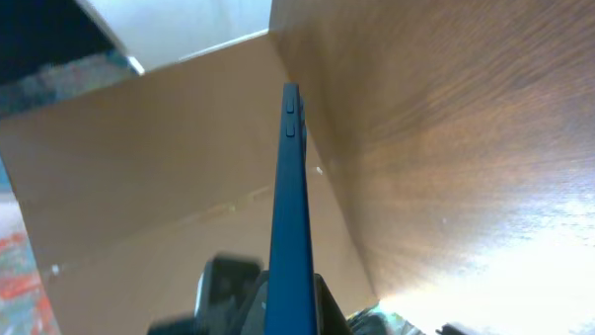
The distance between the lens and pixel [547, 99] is 23.2 centimetres.
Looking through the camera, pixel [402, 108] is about 42.0 centimetres away.
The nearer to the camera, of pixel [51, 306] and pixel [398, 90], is pixel [398, 90].
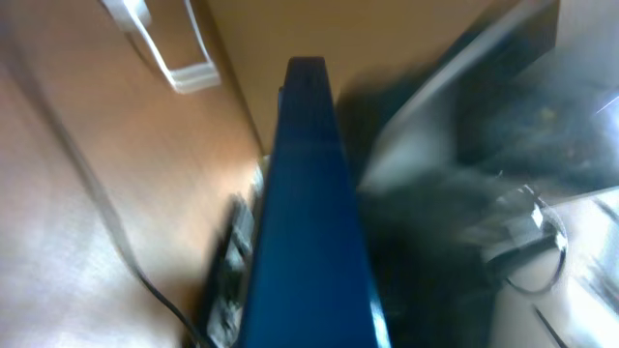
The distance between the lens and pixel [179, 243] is 41.4 centimetres.
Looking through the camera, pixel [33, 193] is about 24.4 centimetres away.
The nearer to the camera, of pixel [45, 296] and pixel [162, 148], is pixel [45, 296].
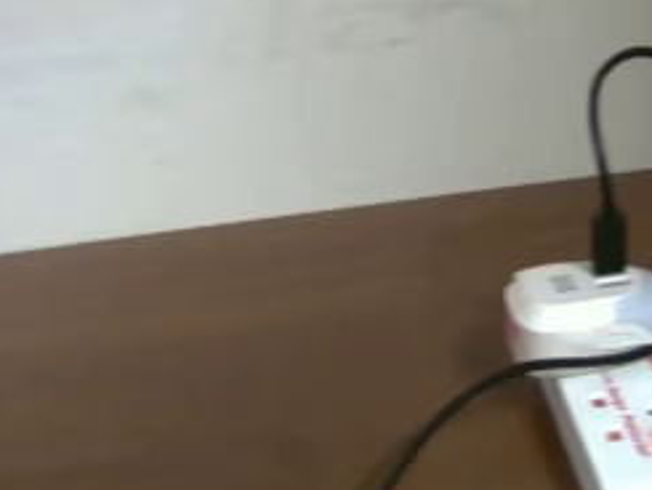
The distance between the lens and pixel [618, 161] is 62.6 centimetres.
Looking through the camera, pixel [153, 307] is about 54.3 centimetres away.
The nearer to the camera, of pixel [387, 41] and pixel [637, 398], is pixel [637, 398].
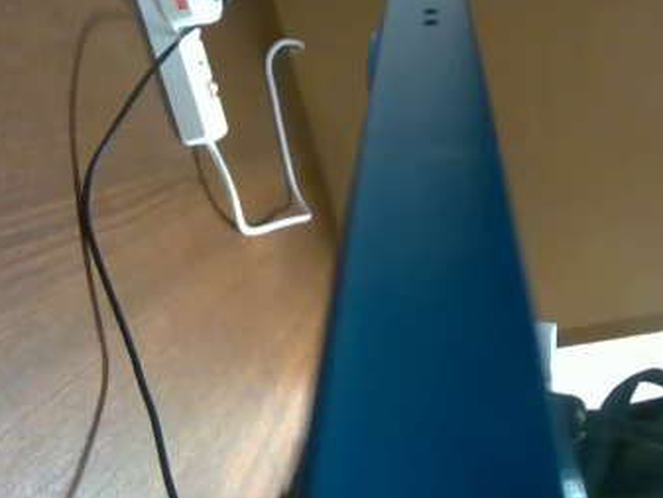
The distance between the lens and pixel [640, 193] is 90.8 centimetres.
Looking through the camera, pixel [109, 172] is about 48.3 centimetres away.
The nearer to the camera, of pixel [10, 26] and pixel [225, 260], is pixel [10, 26].
